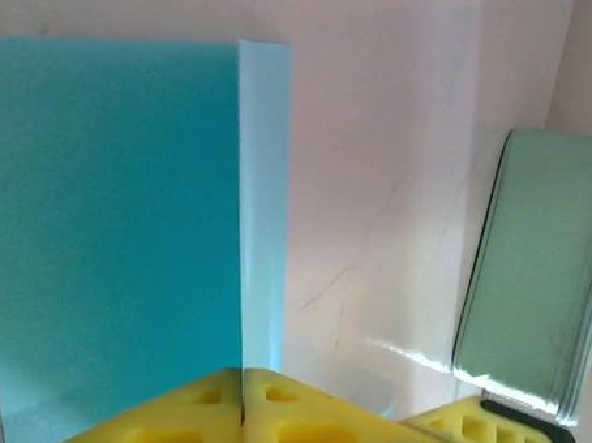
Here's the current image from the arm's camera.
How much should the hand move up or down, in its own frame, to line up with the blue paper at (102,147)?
Up by 36 millimeters.
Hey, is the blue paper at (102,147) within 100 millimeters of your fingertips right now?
Yes.
